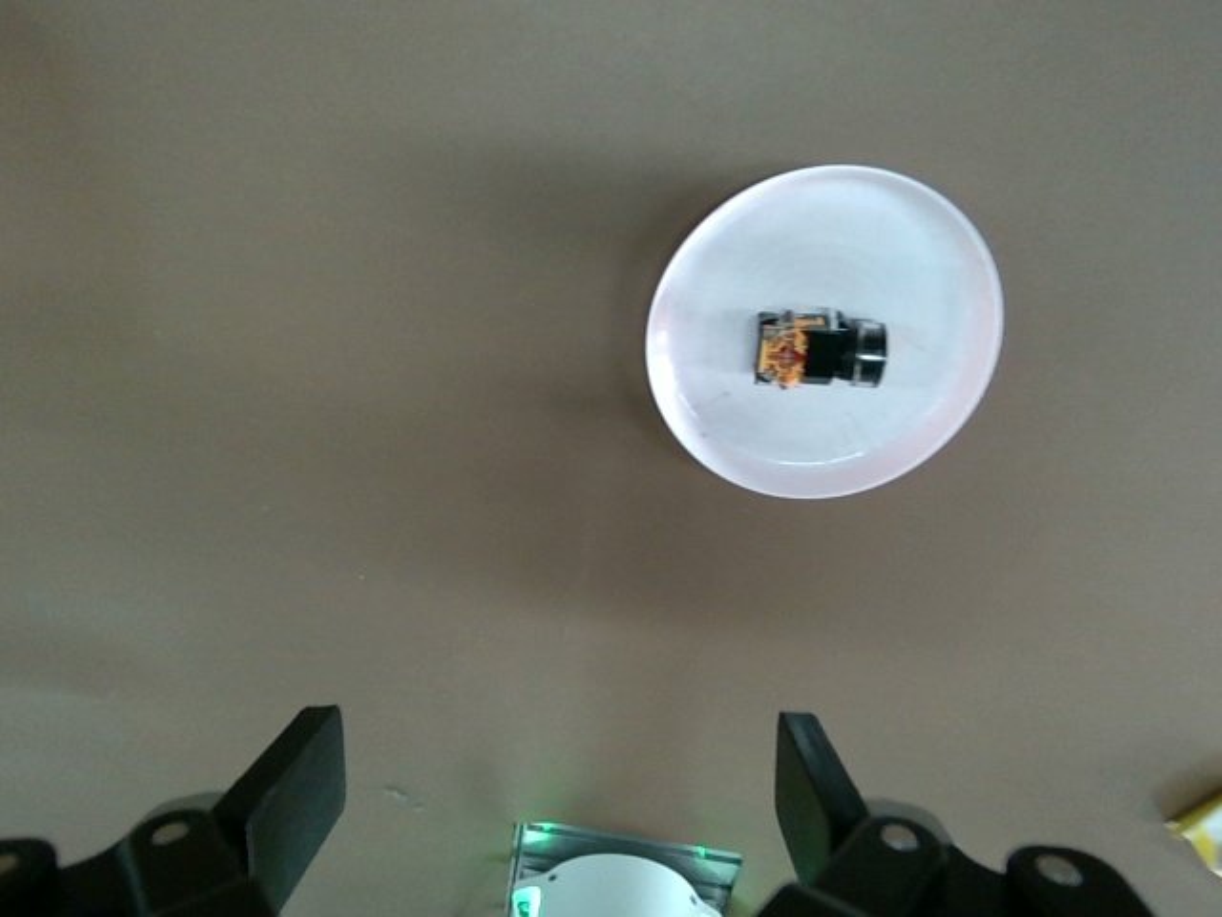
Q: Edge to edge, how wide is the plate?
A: I'd estimate 18.5 cm.
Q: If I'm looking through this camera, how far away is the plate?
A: It's about 37.6 cm away.
